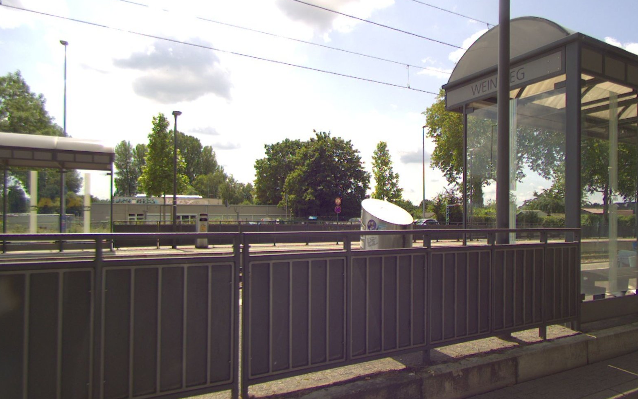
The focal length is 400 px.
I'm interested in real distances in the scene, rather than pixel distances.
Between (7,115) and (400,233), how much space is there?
43.7m

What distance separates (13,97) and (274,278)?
43761 millimetres

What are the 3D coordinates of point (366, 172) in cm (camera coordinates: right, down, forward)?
(837, -449, 7013)

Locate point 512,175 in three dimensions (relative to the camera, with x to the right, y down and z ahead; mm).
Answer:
(2188, -256, 4513)

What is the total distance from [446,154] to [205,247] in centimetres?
3431

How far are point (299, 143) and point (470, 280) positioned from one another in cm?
6578

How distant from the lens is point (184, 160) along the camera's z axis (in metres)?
30.6

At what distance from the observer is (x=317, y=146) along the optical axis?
64.0m

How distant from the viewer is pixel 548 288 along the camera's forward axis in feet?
11.9

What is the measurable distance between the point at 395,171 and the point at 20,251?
30.7m

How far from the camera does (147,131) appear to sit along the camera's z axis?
29.9 meters

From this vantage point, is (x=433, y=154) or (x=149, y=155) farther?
(x=433, y=154)

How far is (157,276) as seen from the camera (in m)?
9.89

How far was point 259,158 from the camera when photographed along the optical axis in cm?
7851

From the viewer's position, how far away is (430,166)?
4471 centimetres

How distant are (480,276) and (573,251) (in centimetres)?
128

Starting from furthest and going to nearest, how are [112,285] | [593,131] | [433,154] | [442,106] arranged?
[433,154] > [112,285] > [593,131] > [442,106]

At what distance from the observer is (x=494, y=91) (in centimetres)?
371

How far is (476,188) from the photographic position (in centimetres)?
3815

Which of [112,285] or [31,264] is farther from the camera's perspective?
[31,264]

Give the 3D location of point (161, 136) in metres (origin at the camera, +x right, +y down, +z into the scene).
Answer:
(-11.38, -4.38, 29.74)

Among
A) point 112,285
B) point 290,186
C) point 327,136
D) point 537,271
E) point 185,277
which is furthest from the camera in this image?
point 327,136

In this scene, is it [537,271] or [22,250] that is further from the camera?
[22,250]
